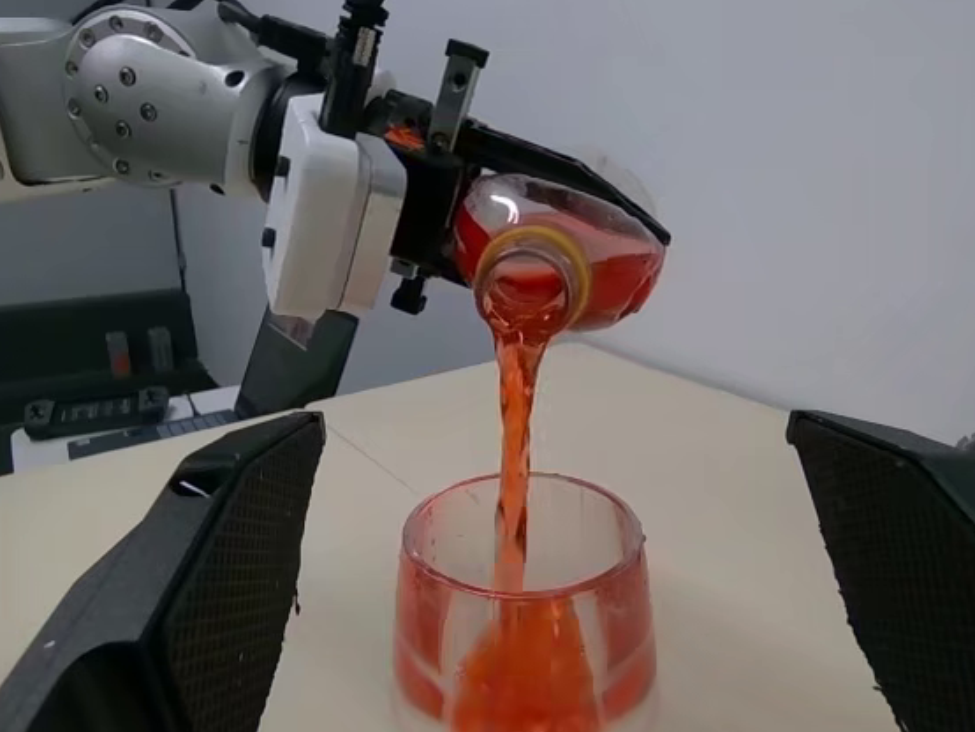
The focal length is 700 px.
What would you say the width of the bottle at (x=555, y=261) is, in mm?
64 mm

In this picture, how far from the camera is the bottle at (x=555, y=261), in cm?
19.9 cm

